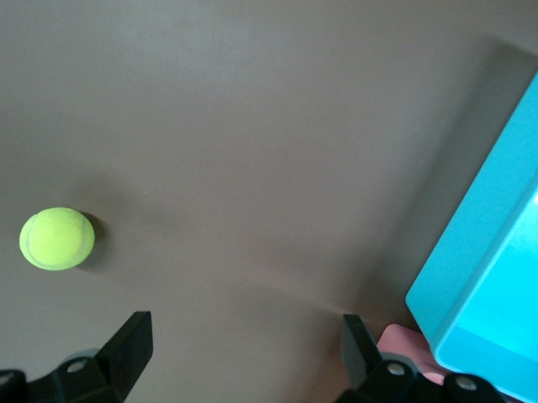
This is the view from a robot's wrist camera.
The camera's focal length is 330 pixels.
side-to-side offset of the tennis ball from fingertips
Answer:
Left by 20.3 cm
which way to nudge the arm for the blue bin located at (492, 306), left or right
Answer:
Right
fingertips to the tennis ball, forward component along the gripper's axis only?
Answer:
16.4 cm
